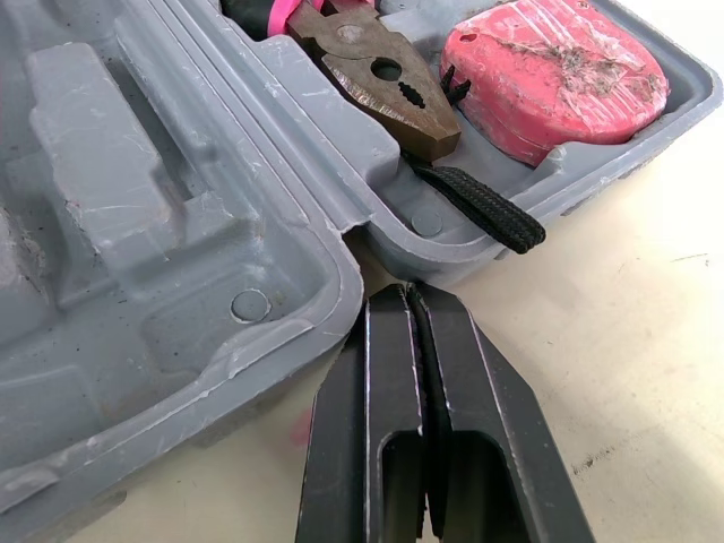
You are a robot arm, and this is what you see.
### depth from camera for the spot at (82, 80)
0.102 m

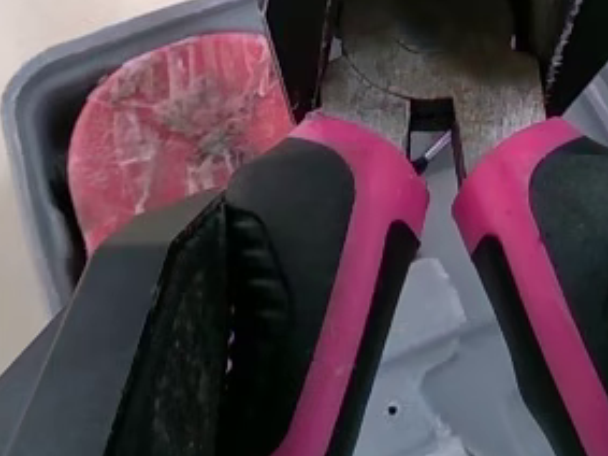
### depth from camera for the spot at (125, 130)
0.171 m

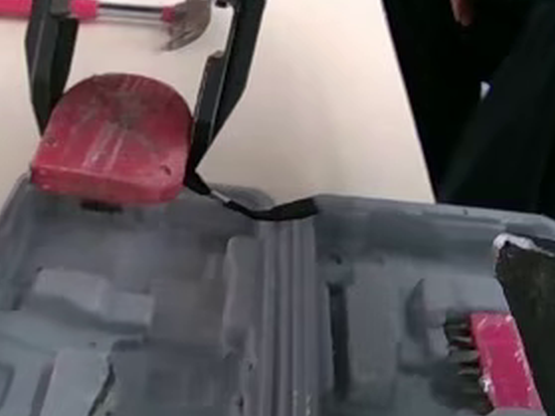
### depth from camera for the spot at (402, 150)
0.441 m

